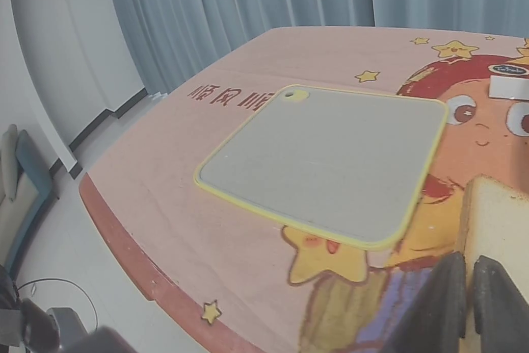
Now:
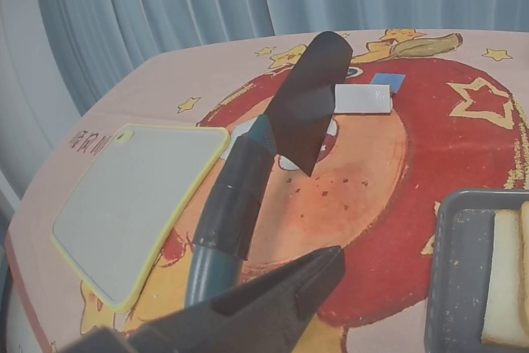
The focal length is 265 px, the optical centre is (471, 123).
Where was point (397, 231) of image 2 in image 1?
out of view
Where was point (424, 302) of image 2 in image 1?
out of view
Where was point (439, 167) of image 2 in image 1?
out of view
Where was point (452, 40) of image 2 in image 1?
out of view
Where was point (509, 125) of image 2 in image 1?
out of view
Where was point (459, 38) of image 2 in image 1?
out of view
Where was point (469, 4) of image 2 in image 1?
out of view
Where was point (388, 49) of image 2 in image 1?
out of view
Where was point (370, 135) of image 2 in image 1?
out of view
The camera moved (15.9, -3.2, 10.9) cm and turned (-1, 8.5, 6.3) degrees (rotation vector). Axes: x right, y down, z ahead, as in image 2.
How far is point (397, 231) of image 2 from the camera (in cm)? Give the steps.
In image 1: out of view, so can't triangulate
Estimated depth: about 15.6 cm
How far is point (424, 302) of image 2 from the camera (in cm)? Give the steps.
In image 1: out of view, so can't triangulate
Estimated depth: about 12.3 cm
